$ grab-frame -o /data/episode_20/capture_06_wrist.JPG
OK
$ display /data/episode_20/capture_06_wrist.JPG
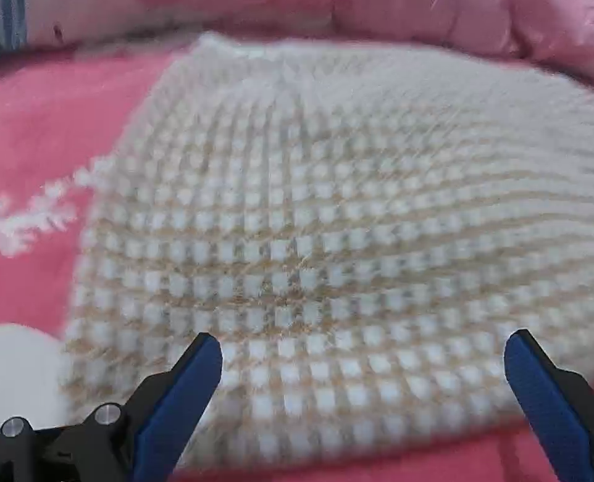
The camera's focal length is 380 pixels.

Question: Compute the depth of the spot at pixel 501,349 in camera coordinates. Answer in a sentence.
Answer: The depth is 11.4 cm.

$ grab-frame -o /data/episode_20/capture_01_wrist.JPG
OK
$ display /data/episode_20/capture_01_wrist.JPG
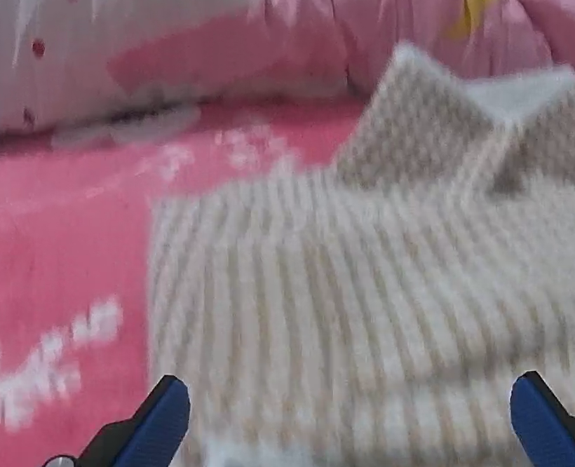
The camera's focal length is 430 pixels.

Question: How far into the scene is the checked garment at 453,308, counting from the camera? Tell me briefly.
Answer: 19.1 cm.

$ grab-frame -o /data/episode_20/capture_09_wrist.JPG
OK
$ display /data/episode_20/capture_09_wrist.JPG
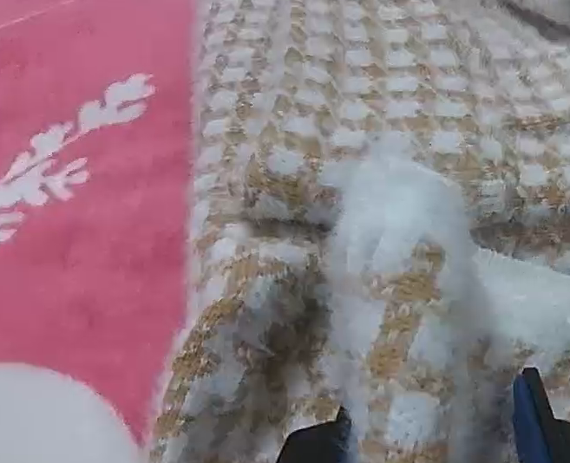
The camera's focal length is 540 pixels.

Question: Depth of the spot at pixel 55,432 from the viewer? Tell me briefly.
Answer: 13.2 cm, roughly.

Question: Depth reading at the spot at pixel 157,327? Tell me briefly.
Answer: Estimated at 14.8 cm.

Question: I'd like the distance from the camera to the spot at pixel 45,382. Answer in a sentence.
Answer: The camera is 14.2 cm from the spot at pixel 45,382.

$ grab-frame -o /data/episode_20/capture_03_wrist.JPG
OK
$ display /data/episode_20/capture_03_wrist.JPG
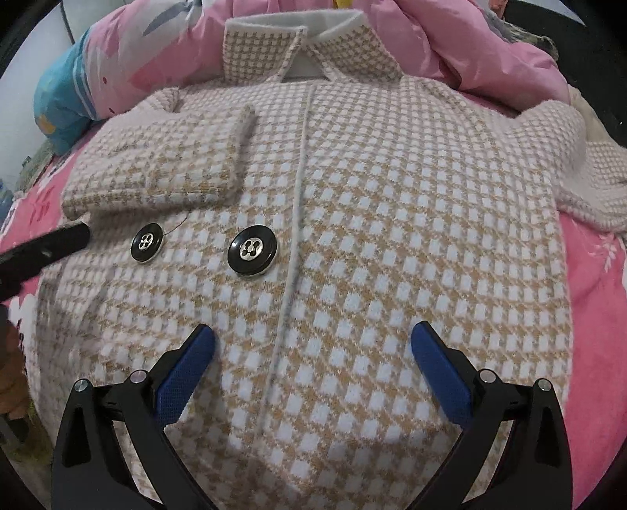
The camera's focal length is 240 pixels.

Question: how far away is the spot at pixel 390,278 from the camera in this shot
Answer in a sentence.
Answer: It's 10.6 cm away.

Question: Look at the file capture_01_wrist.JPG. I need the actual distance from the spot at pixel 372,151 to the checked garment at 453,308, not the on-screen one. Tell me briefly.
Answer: Straight line: 14.5 cm.

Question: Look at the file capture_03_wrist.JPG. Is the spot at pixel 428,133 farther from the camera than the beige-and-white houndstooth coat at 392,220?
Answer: yes

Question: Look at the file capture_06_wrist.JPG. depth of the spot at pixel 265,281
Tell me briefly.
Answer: Approximately 13.5 cm.

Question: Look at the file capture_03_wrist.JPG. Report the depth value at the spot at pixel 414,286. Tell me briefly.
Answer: 10.3 cm from the camera.

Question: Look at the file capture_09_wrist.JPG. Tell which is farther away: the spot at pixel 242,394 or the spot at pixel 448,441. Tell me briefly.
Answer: The spot at pixel 242,394.

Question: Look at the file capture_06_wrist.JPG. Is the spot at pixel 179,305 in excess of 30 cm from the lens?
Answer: no

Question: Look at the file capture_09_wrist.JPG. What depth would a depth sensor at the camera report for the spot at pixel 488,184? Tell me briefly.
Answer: Approximately 12.2 cm.

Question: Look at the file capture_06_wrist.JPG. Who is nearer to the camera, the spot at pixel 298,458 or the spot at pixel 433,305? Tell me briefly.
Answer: Going with the spot at pixel 298,458.

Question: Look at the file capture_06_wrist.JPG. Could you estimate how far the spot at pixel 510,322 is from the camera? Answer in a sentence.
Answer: The spot at pixel 510,322 sits about 12.0 cm away.

